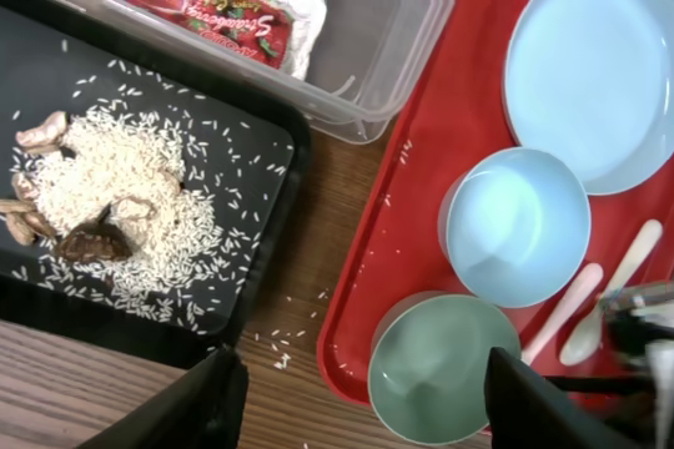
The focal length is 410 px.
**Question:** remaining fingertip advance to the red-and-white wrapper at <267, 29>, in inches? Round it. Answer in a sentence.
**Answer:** Looking down the gripper's axis, the fingertips are behind the red-and-white wrapper at <267, 29> by 9 inches.

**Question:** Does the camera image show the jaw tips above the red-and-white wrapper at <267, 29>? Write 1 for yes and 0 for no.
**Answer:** 0.

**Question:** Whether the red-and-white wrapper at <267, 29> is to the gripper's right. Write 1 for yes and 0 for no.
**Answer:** 0

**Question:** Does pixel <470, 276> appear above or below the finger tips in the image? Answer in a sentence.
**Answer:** Pixel <470, 276> appears above the finger tips in the image.

